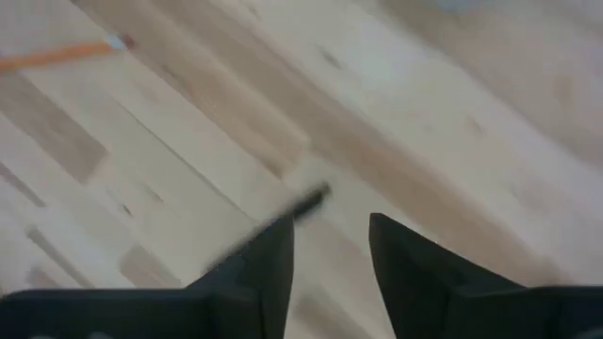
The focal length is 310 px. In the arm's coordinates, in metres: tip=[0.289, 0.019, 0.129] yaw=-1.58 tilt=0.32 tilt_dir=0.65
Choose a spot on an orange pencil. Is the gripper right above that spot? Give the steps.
Orange pencil: at (78, 51)
Where the gripper would land: (351, 176)
Offset right in the image ≈ -0.253 m
Offset up in the image ≈ 0.110 m
Image right, in the arm's axes = (cos(yaw), sin(yaw)) = (cos(-1.58), sin(-1.58)) = (-0.009, -1.000)
Image up, in the arm's axes = (-sin(yaw), cos(yaw)) = (1.000, -0.009)
Move = offset right * image right + offset up * image up = -0.253 * (-0.009, -1.000) + 0.110 * (1.000, -0.009) = (0.112, 0.252) m
New position = tip + move = (0.289, 0.019) + (0.112, 0.252) = (0.401, 0.271) m
Distance to move = sqrt(0.112^2 + 0.252^2) = 0.276 m
Lined up (within 0.02 m)? 0.276 >= 0.02, so no
